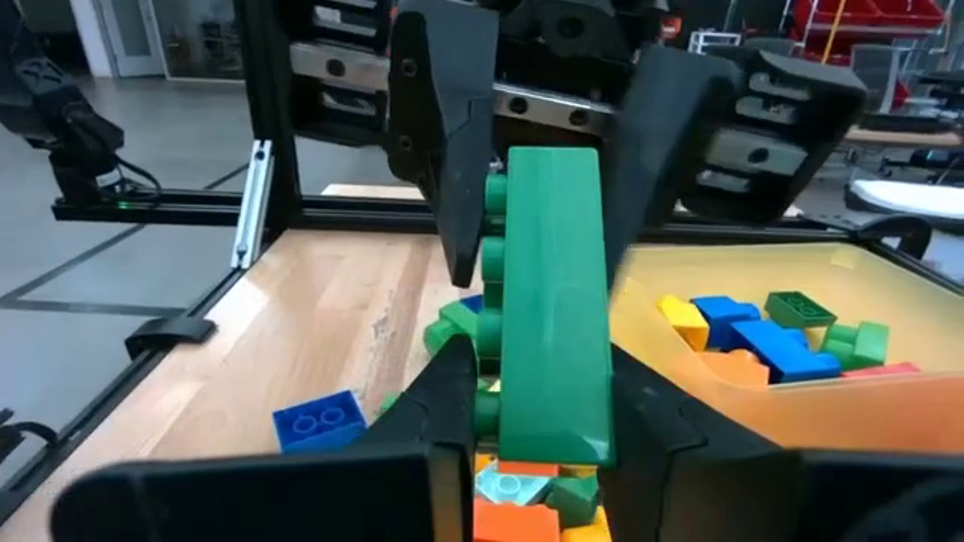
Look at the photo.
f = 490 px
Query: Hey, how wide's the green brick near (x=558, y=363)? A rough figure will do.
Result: roughly 0.02 metres
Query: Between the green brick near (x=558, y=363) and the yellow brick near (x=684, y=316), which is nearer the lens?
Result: The green brick is closer to the camera.
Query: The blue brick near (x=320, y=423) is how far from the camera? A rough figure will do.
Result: Roughly 0.29 metres from the viewpoint.
